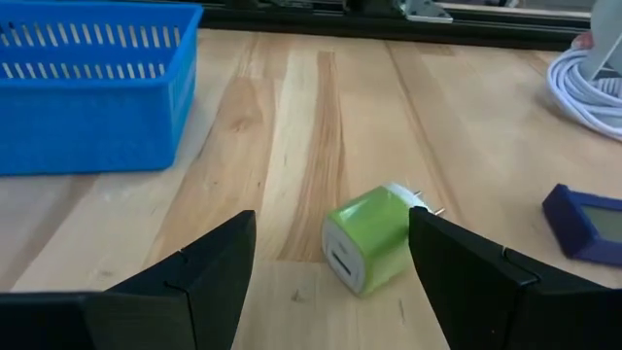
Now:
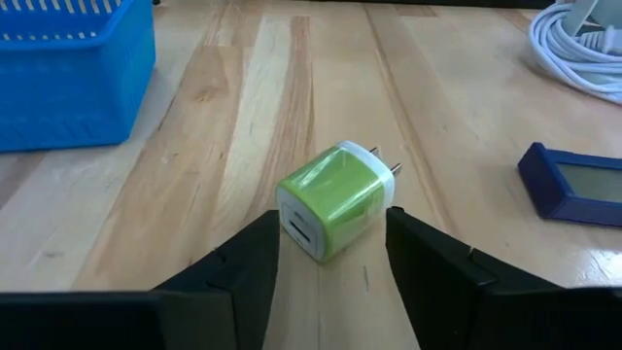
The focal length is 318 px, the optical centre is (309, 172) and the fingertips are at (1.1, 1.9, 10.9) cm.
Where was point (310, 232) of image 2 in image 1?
[352, 265]
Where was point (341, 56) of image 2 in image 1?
[367, 92]
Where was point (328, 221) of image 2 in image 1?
[370, 254]
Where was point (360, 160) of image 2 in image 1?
[403, 201]
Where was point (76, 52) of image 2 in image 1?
[140, 90]
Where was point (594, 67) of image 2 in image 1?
[611, 111]
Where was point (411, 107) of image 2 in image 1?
[436, 143]
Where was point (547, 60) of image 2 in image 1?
[565, 103]
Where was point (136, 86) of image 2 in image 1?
[180, 115]
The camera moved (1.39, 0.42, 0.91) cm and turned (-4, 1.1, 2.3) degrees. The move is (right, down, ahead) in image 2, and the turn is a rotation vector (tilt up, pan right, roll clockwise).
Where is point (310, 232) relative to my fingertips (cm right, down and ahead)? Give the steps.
Match in image 1: (352, 265)
Lens distortion: small
With the camera's turn undone = (352, 265) rotated by (4, -1.1, -2.3) degrees = (348, 240)
Parallax in x = 348 − 310 = 38 px
Pixels from centre = 348 − 309 = 39 px
Depth = (focal length × move right − pixels from centre × move ahead) / parallax = (318 × 1.39 − 39 × 0.91) / 38 = (442.02 − 35.49) / 38 = 406.53 / 38 = 10.7 cm
Right of the camera = (x − centre x) × depth / focal length = (310 − 309) × 10.7 / 318 = 0.0 cm
Down from the camera = (y − centre y) × depth / focal length = (232 − 172) × 10.7 / 318 = 2.0 cm
From the fingertips = (right, down, depth) − fingertips = (0.0, 2.0, 10.7) − (1.1, 1.9, 10.9) = (-1.1, 0.1, -0.2) cm
Between the fingers? yes
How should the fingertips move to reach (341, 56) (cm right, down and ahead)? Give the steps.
Match in image 1: (367, 92)
Lens distortion: small
With the camera's turn undone = (367, 92) rotated by (4, -1.1, -2.3) degrees = (358, 66)
Parallax in x = 358 − 341 = 17 px
Pixels from centre = 358 − 309 = 49 px
Depth = (focal length × move right − pixels from centre × move ahead) / parallax = (318 × 1.39 − 49 × 0.91) / 17 = (442.02 − 44.59) / 17 = 397.43 / 17 = 23.4 cm
Right of the camera = (x − centre x) × depth / focal length = (341 − 309) × 23.4 / 318 = 2.4 cm
Down from the camera = (y − centre y) × depth / focal length = (56 − 172) × 23.4 / 318 = -8.5 cm
From the fingertips = (right, down, depth) − fingertips = (2.4, -8.5, 23.4) − (1.1, 1.9, 10.9) = (1.3, -10.4, 12.5) cm
Between the fingers? no
